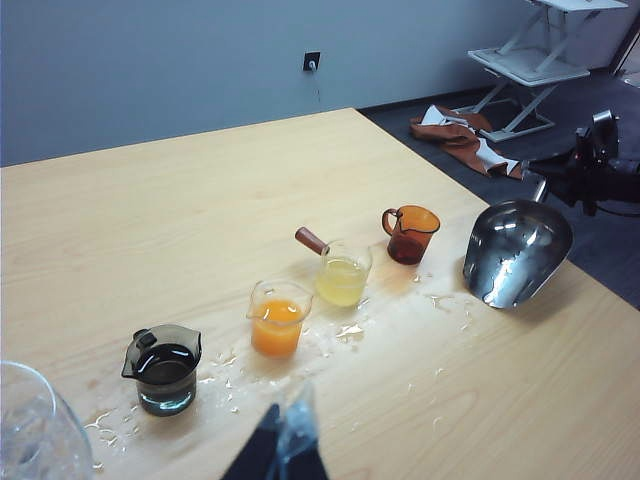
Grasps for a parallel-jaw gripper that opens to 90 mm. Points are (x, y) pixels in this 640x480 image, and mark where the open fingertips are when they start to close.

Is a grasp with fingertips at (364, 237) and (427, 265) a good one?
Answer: No

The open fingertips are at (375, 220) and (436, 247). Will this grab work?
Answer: Yes

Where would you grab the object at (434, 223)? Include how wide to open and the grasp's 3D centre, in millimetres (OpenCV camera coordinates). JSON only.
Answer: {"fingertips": [[380, 231], [443, 241]], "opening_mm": 86, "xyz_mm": [112, -6, 608]}

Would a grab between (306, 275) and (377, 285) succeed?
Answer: Yes

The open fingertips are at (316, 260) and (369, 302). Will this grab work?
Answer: No

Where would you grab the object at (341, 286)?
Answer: [[306, 267], [374, 281]]

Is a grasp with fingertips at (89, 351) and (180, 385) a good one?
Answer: No

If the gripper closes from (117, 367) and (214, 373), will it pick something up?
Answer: Yes

